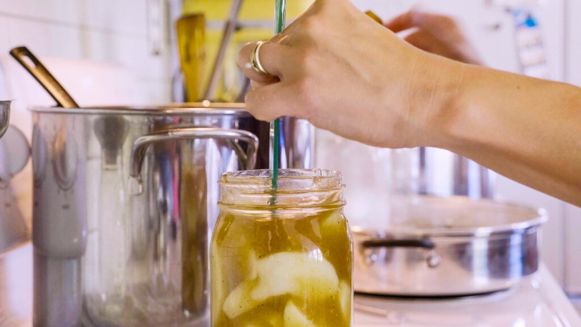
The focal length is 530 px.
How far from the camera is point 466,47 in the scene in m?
0.68

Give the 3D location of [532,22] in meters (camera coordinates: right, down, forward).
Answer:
(0.89, -0.52, 1.96)

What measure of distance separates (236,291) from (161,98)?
127 centimetres

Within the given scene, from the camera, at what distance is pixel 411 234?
578 mm

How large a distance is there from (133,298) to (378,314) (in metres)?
0.28

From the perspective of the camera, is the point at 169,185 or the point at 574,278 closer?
the point at 169,185

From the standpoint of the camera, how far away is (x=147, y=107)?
0.43 m

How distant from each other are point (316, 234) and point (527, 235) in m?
0.41

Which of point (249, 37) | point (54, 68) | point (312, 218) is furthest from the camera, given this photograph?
point (249, 37)

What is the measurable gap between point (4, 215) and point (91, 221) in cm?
18

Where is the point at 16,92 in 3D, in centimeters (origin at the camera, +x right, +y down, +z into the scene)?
(-30, -8, 59)

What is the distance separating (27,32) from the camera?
0.67m

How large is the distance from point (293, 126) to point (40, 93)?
351mm

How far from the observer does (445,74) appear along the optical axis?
0.35 meters

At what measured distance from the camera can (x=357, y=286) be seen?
61 cm

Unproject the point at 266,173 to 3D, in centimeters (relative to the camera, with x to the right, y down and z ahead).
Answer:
(-2, 1, 34)

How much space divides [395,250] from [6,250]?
394mm

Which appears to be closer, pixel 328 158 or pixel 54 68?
pixel 54 68

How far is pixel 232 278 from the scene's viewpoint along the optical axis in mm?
303

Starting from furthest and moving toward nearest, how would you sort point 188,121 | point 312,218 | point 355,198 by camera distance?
point 355,198
point 188,121
point 312,218

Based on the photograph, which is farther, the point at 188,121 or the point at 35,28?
the point at 35,28

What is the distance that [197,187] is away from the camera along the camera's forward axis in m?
0.39

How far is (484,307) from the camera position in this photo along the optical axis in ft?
1.94
